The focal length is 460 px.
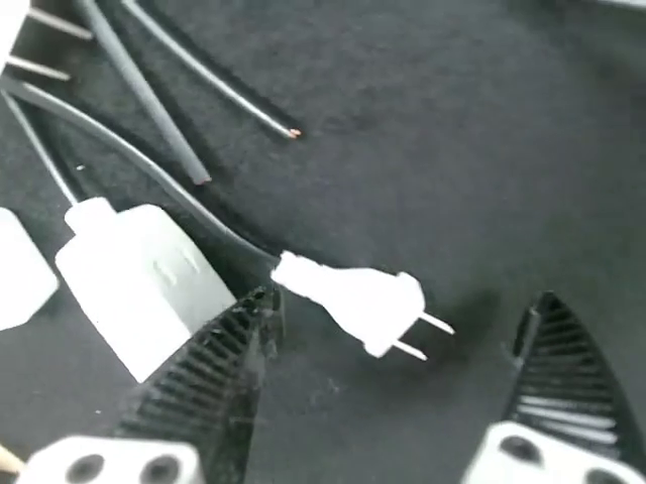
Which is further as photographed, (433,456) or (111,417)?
(433,456)

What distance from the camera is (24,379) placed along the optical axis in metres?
0.164

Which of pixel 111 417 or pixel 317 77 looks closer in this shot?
pixel 111 417

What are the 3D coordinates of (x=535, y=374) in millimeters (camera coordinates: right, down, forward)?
(43, 28, 91)

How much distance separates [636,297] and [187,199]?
0.138 meters

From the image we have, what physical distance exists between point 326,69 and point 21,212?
0.096 m

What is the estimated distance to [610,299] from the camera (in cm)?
14.2

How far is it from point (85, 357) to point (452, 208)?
131 millimetres

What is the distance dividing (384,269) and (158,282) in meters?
0.065

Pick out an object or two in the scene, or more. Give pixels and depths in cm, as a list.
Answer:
- socket block (142,292): 11.3 cm
- white plug (353,298): 14.1 cm

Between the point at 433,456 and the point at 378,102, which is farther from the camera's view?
the point at 433,456

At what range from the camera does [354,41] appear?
11.1 centimetres

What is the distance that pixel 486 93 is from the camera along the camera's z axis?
0.378 ft

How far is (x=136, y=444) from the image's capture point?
0.248ft

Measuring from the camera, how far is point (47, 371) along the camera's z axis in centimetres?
16.2

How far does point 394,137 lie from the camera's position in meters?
0.121

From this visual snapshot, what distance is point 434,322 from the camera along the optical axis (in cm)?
14.7

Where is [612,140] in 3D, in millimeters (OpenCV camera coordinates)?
(77, -25, 120)
